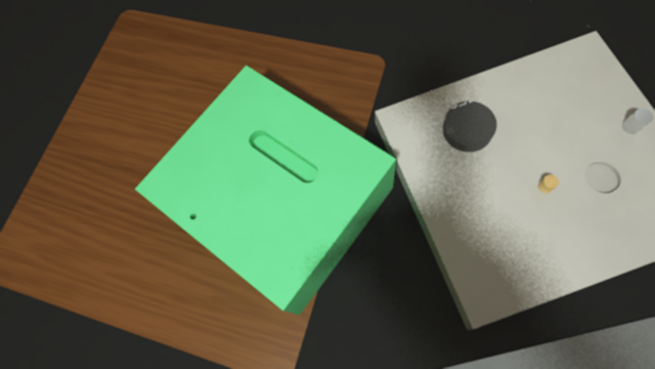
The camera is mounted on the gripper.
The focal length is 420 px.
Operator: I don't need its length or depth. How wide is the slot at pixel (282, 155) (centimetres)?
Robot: Approx. 1.6 centimetres
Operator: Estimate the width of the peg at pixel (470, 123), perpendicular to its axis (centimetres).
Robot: Approx. 4.2 centimetres
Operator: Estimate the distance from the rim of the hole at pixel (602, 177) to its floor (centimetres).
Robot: Approx. 0.5 centimetres
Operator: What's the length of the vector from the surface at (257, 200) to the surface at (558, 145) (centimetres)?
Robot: Approx. 25.0 centimetres
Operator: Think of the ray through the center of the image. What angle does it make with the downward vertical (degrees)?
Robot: Approx. 21°
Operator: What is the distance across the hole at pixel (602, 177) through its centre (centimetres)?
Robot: Approx. 2.7 centimetres
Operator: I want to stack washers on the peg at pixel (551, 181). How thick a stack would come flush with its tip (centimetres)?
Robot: Approx. 1.3 centimetres
